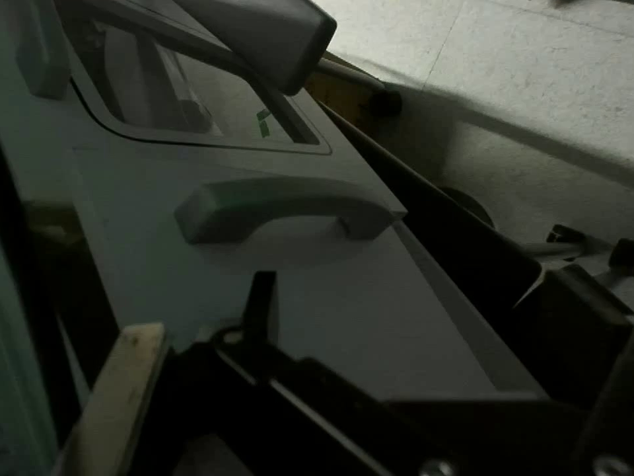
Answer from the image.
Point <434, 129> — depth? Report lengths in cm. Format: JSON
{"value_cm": 94.5}
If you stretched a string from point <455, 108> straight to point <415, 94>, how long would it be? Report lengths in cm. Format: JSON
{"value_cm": 9.3}
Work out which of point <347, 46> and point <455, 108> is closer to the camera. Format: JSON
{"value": "point <455, 108>"}
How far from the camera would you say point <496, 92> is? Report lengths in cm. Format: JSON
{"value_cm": 86.9}
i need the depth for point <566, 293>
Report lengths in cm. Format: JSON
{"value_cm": 13.7}
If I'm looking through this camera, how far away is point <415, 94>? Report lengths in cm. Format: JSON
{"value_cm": 96.9}
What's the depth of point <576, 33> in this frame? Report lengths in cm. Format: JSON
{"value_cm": 79.2}
